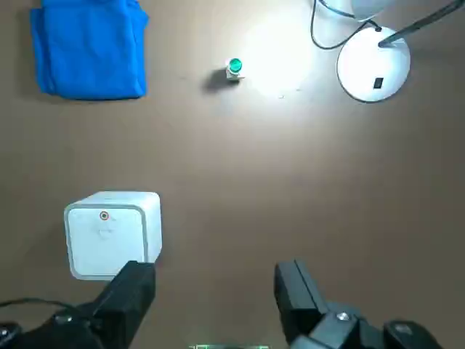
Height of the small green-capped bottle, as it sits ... 7.6 cm
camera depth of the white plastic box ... 49.6 cm
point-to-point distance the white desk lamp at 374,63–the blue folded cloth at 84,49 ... 55.3 cm
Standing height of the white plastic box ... 12.2 cm
